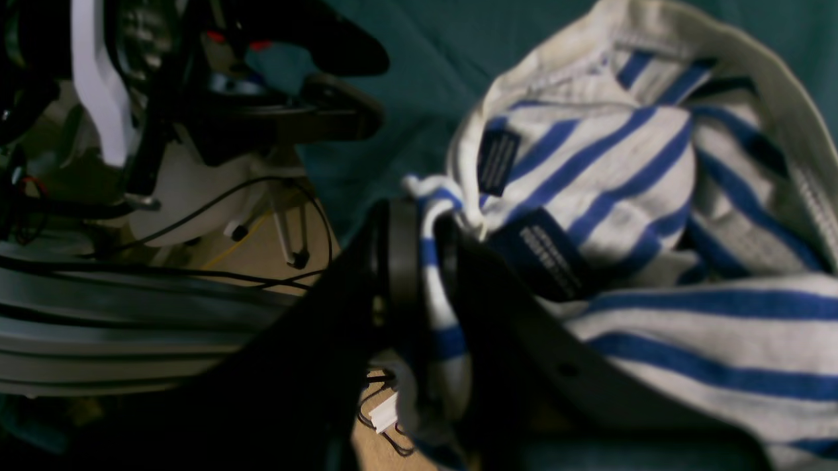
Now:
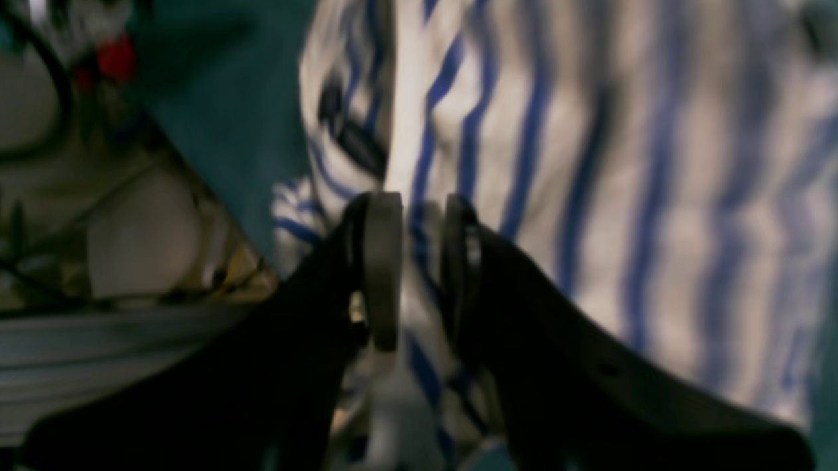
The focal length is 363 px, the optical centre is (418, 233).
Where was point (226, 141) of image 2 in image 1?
[353, 151]
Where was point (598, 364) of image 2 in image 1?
on the gripper
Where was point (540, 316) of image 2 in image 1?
on the gripper
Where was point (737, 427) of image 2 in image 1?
on the gripper
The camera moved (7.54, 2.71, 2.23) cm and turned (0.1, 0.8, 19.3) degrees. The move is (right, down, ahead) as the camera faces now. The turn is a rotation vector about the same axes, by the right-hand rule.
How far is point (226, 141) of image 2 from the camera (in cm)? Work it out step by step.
In image 1: (353, 151)
Lens distortion: small
With the camera's turn undone = (353, 151) rotated by (-0.1, -0.8, -19.3) degrees = (324, 178)
Shift in x = 324 − 226 = 98 px
Pixels from centre = 324 − 418 = -94 px
Depth = (focal length × move right − pixels from centre × move ahead) ÷ shift = (363 × 7.54 − (-94) × 2.23) ÷ 98 = (2737.02 − (-209.62)) ÷ 98 = 2946.64 ÷ 98 = 30.1 cm
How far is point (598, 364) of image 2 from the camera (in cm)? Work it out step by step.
In image 1: it moves with the camera, so can't triangulate
Depth ≈ 5.5 cm
